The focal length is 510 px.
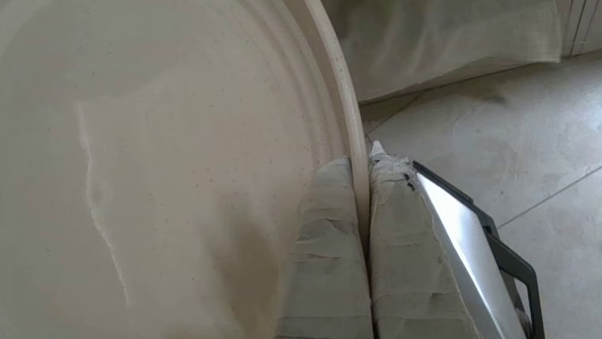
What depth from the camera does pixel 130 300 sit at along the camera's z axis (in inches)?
7.69

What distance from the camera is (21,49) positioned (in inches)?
7.60

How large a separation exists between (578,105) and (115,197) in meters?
1.016

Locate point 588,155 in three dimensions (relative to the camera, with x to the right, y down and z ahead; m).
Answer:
(0.570, -0.028, 0.980)

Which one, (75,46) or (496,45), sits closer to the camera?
(75,46)

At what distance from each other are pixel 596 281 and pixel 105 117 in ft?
3.431

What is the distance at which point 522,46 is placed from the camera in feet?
2.465

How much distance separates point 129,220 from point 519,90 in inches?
39.52

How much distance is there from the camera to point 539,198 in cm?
102.1

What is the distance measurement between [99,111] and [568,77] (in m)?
1.017

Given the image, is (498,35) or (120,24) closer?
(120,24)

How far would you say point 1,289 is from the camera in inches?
7.85

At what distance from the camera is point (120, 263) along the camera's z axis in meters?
0.198

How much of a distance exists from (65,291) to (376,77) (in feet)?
2.131

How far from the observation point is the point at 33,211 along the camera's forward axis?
0.203 metres

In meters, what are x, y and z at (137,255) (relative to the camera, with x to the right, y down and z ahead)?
(-0.063, 0.033, 0.196)

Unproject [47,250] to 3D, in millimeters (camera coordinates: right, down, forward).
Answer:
(-100, 32, 202)

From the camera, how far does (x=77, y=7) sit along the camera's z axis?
0.186 metres

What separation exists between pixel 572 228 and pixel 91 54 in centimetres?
102.7

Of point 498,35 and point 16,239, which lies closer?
point 16,239

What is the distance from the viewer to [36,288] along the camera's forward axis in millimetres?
200
